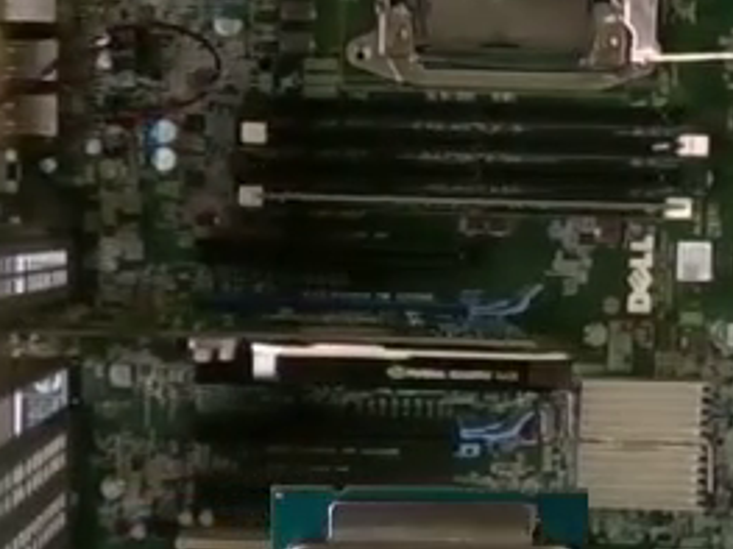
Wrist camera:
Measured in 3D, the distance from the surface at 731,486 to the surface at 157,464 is 199 millimeters.
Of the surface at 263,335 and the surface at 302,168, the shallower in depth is the surface at 263,335.
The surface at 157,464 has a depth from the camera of 379 millimeters.
